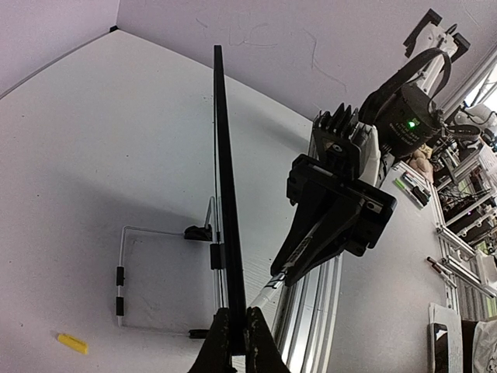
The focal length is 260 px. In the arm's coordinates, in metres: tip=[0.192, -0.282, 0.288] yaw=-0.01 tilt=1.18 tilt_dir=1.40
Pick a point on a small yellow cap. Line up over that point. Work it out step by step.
Small yellow cap: at (71, 343)
Where the gripper would land: (166, 349)
Error right in the picture: about -0.126 m
Error up in the picture: about -0.018 m, ignoring height (the point only appears above the landing spot because of the viewpoint)
Picture right, in the arm's axes = (cos(yaw), sin(yaw)) = (cos(-0.01), sin(-0.01)) = (1.000, -0.010)
Picture up, in the arm's axes = (-sin(yaw), cos(yaw)) = (0.010, 1.000)
Move = error right * picture right + error up * picture up = -0.126 * (1.000, -0.010) + (-0.018) * (0.010, 1.000) = (-0.126, -0.017) m
Goal = tip + move = (0.192, -0.282) + (-0.126, -0.017) = (0.066, -0.299) m
Distance to move = sqrt((-0.126)^2 + (-0.017)^2) = 0.127 m
Lined up before moving (within 0.02 m)? 0.127 >= 0.02, so no
